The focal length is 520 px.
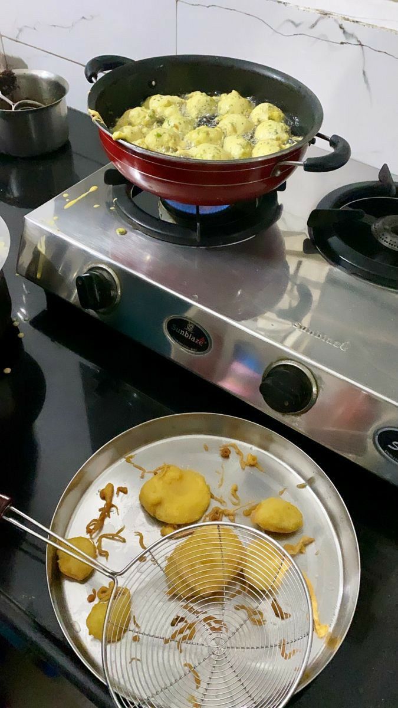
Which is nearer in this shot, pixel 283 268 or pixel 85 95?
pixel 283 268

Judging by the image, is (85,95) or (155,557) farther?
(85,95)

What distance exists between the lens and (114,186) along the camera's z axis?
2.33 ft

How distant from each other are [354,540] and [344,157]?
1.32ft

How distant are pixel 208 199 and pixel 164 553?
38cm

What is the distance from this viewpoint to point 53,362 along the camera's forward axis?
688mm

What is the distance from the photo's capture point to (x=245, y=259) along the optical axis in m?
0.62

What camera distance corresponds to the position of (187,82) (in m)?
0.72

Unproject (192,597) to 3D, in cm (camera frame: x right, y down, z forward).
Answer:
(-1, 24, 50)

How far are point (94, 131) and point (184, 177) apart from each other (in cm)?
65

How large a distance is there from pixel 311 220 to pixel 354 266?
0.29 ft

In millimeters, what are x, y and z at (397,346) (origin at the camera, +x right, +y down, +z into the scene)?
(205, -8, 533)

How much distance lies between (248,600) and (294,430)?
203 mm

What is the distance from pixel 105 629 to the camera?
43cm

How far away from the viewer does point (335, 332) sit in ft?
1.78

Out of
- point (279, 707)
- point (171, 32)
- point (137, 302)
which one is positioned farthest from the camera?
point (171, 32)

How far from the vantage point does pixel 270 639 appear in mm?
473

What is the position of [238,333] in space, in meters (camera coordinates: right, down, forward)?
(0.04, -0.02, 0.54)

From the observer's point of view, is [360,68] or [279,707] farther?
[360,68]

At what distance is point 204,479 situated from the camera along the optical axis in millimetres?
573

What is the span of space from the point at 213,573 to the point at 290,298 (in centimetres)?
30

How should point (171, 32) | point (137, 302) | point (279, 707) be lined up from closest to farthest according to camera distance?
point (279, 707) → point (137, 302) → point (171, 32)

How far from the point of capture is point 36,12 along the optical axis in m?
1.03
